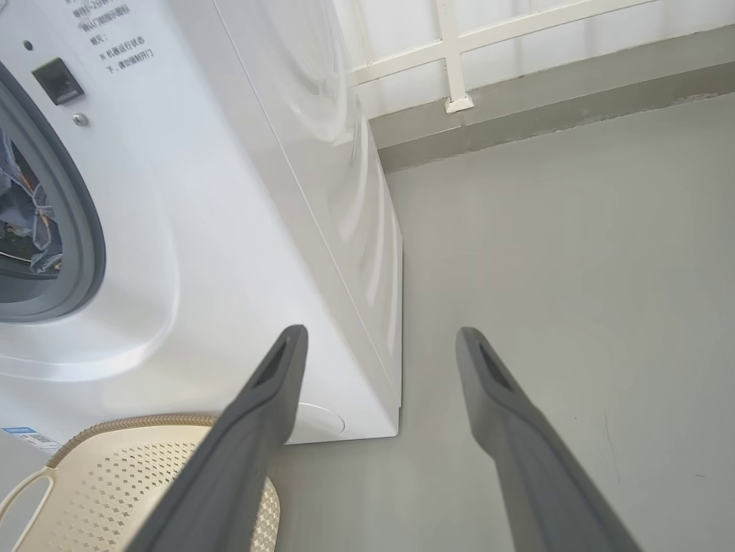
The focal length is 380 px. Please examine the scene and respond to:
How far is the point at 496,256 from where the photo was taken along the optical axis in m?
0.624

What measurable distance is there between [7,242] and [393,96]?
0.872 m

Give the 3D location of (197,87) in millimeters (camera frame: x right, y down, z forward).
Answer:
(-89, -98, 193)

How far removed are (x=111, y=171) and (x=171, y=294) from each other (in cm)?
10.5

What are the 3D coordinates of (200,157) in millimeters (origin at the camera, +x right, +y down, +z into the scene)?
(-98, -69, 219)

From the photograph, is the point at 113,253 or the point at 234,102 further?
the point at 113,253

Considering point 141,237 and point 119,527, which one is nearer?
point 141,237

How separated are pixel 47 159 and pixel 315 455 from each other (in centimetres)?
40.5

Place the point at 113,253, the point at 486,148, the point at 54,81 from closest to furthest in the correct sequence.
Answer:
the point at 54,81 → the point at 113,253 → the point at 486,148

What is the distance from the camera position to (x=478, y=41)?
0.876 m

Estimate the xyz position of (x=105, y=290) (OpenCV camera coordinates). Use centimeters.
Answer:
(-23.4, 1.4, 33.1)

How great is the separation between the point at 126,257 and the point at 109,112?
12.4cm

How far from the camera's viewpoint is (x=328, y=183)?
345 millimetres

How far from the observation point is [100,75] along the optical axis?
191 mm

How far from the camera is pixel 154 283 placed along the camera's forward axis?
31.3 cm

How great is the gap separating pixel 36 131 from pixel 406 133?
0.815 meters

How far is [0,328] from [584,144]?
1.002 m

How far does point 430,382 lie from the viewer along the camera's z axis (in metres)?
0.489

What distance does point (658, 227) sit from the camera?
556 millimetres

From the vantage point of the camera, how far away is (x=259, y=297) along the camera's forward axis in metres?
0.292

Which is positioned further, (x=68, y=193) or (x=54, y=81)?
(x=68, y=193)

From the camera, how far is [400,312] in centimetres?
57.1

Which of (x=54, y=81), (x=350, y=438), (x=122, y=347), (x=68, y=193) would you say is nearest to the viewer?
(x=54, y=81)
